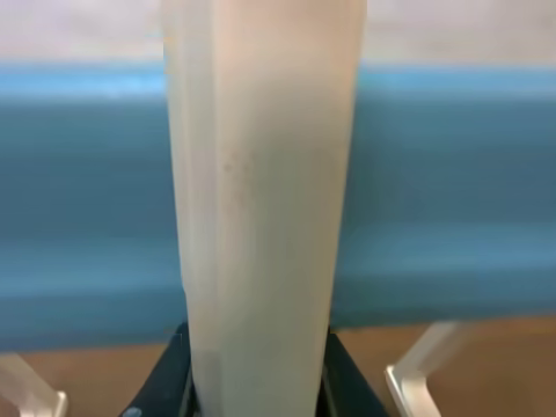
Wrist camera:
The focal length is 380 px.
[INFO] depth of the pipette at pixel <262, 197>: 2.3 inches
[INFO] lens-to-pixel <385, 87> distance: 4.0 inches
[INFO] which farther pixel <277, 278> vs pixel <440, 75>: Pixel <440, 75>
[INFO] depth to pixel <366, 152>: 4.2 inches
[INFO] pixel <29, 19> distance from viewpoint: 11.4 inches
